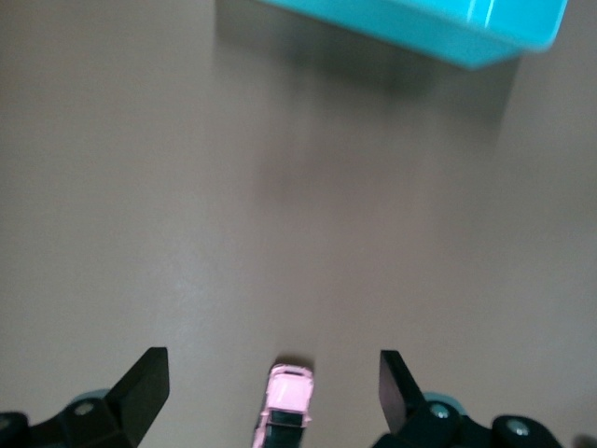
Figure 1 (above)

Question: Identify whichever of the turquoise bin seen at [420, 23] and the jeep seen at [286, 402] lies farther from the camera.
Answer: jeep

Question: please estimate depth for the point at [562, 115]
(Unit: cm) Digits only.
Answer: 42.4

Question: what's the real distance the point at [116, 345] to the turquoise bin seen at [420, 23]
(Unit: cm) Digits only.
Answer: 46.2

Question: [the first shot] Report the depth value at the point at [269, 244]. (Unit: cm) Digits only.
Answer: 40.9

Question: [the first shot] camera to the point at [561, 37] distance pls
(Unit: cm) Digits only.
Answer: 41.1

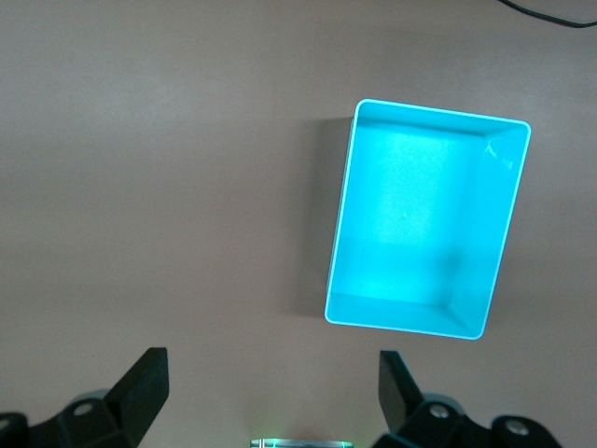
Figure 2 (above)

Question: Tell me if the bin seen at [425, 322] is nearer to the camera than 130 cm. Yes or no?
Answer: Yes

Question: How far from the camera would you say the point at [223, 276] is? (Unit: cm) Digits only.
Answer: 62.8

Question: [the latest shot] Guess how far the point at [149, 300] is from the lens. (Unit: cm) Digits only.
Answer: 63.5

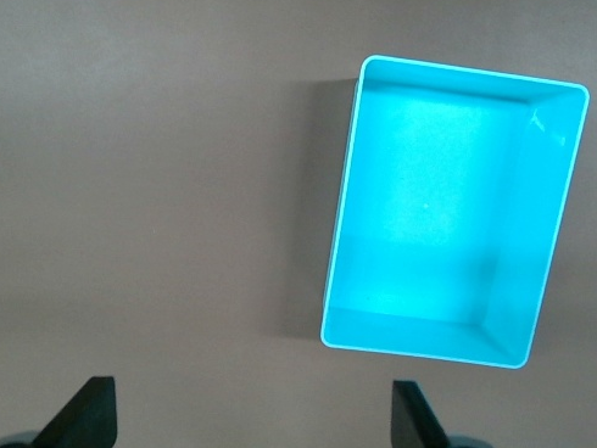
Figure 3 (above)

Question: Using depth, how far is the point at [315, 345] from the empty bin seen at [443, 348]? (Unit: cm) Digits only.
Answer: 17.2

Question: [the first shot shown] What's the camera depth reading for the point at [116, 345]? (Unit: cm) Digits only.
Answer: 40.7

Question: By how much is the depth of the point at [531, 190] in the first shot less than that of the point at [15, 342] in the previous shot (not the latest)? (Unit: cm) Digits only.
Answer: 21.5

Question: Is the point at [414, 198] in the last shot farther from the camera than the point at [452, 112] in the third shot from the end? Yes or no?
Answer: Yes

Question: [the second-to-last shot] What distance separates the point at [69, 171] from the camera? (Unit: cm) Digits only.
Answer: 59.6

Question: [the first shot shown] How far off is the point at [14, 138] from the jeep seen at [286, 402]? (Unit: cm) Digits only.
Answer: 40.2

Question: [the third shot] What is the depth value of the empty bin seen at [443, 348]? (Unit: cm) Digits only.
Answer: 57.0

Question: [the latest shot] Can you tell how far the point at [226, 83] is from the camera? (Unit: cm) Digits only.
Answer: 58.1

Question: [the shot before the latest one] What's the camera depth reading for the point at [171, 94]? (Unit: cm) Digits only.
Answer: 57.5

